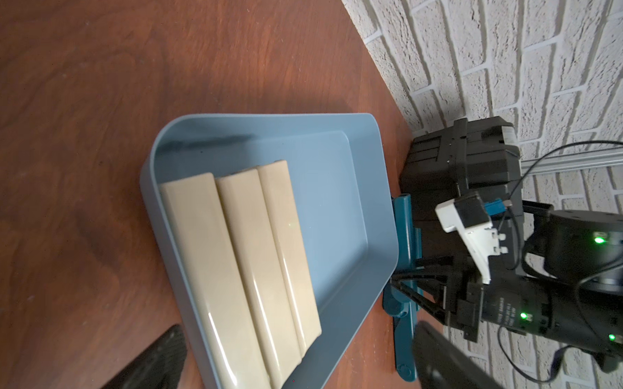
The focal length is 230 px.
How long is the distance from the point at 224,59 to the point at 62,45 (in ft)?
0.302

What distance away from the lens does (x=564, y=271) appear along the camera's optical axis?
10.15 inches

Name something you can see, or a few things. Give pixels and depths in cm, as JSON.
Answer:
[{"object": "storage box", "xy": [334, 199], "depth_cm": 27.9}]

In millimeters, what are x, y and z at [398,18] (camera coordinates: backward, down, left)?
(-403, -280, -148)

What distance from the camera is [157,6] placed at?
0.141 metres

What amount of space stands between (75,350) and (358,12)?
49.4cm

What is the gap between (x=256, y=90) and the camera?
19.8cm

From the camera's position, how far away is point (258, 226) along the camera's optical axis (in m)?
0.139

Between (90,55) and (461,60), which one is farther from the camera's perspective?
(461,60)

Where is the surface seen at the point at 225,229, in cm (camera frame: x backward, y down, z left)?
(-12.2, 1.7, 4.6)

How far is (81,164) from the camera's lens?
4.23 inches

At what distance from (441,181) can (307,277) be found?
0.359 m

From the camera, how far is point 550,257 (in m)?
0.267

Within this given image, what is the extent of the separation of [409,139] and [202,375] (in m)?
0.565

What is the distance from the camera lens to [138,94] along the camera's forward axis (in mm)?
128

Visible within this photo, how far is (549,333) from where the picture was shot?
0.823 feet

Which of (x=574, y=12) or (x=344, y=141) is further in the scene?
(x=574, y=12)

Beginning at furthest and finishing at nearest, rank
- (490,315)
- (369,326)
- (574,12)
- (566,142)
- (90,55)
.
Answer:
(566,142) > (574,12) > (369,326) > (490,315) > (90,55)
